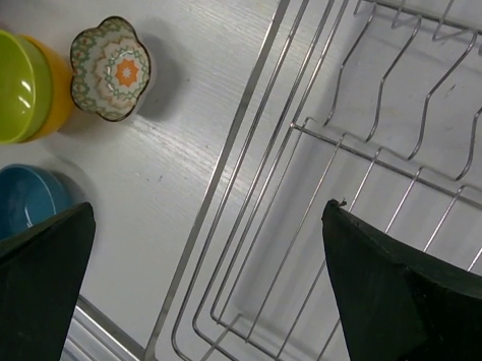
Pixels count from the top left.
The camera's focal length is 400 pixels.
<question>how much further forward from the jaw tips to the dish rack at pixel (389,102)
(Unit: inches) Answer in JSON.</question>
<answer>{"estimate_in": 6}</answer>
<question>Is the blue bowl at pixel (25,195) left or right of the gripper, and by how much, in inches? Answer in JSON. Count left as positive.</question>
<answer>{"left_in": 9}</answer>
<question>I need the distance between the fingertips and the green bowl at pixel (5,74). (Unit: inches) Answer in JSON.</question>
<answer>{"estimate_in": 15}</answer>
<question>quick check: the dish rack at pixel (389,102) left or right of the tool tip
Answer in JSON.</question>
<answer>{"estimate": "right"}</answer>
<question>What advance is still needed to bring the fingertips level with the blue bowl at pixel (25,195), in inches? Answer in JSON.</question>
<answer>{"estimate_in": 8}</answer>
